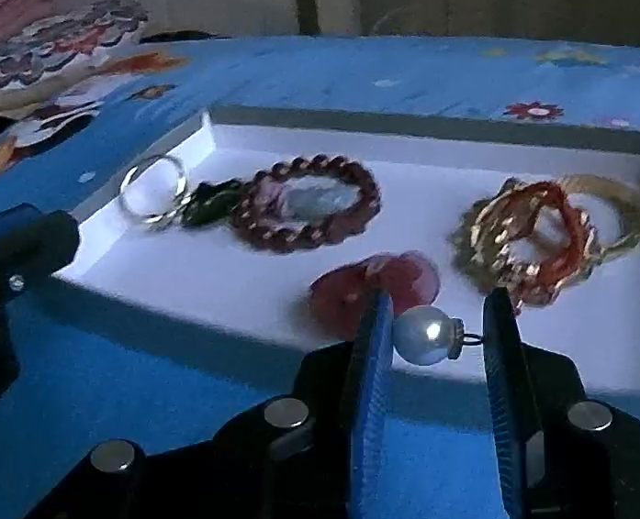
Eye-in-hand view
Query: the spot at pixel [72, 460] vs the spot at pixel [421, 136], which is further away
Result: The spot at pixel [421, 136]
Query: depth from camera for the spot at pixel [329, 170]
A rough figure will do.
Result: 32 cm
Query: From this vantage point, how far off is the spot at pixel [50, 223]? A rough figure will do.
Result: 18 cm
